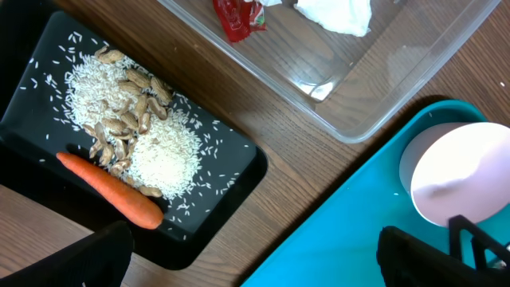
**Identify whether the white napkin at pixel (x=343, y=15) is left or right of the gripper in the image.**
right

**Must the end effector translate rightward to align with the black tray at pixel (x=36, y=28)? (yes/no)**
No

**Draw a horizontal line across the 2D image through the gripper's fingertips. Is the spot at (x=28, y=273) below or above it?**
Below

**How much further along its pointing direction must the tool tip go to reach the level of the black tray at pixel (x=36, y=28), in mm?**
198

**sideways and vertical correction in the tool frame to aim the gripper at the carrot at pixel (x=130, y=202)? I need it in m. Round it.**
0.14 left, then 0.12 down

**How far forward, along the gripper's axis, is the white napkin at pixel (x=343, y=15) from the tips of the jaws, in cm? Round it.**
21

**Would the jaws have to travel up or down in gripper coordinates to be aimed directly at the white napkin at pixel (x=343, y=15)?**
up

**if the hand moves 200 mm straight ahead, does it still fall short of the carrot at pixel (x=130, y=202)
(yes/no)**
No

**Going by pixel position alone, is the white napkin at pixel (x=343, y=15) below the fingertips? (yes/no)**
No

